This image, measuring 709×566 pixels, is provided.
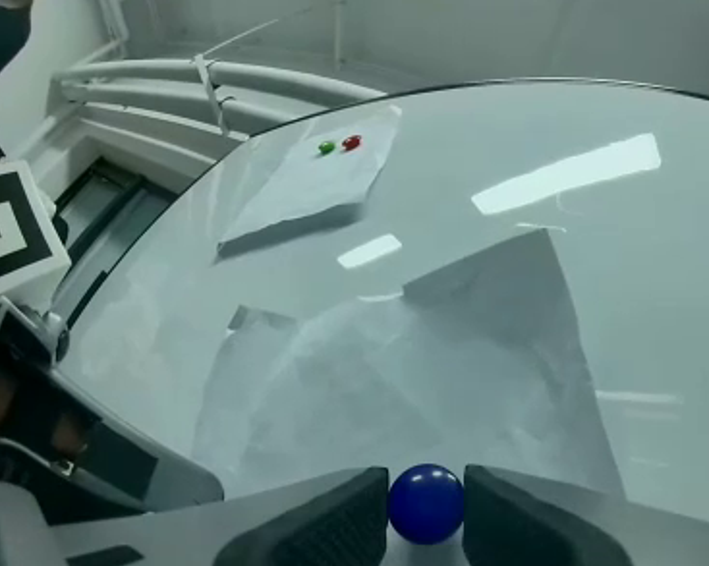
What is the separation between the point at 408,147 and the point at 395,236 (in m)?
0.166

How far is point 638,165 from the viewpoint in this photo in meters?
0.165

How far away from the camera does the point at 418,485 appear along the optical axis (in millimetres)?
91

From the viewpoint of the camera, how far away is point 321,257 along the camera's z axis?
0.249m

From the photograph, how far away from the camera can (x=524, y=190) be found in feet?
0.649

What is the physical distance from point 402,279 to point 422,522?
0.140m

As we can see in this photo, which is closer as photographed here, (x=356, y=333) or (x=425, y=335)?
(x=425, y=335)

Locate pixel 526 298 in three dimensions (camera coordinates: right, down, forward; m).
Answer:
(0.086, 0.006, 0.130)

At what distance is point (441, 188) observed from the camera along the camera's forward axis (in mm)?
244

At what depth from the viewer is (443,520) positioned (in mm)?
84

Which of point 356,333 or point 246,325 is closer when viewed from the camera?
point 356,333

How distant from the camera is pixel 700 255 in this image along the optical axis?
0.321ft

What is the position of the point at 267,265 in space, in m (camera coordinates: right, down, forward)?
(-0.082, -0.017, 0.282)

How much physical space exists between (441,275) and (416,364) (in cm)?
5.2

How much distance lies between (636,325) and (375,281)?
0.159 m

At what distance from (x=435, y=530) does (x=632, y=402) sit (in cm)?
9.9

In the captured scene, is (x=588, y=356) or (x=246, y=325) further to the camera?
(x=246, y=325)

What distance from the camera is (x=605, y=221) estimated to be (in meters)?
0.146

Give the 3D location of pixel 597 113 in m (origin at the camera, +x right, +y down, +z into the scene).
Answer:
(0.260, -0.209, 0.241)

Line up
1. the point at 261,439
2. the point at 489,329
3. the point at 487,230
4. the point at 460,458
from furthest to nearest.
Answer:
the point at 487,230 > the point at 261,439 > the point at 489,329 > the point at 460,458

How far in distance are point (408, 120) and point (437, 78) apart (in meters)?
2.004

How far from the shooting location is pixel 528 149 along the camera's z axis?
23.4 cm

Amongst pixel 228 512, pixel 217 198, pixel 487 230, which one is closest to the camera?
pixel 228 512
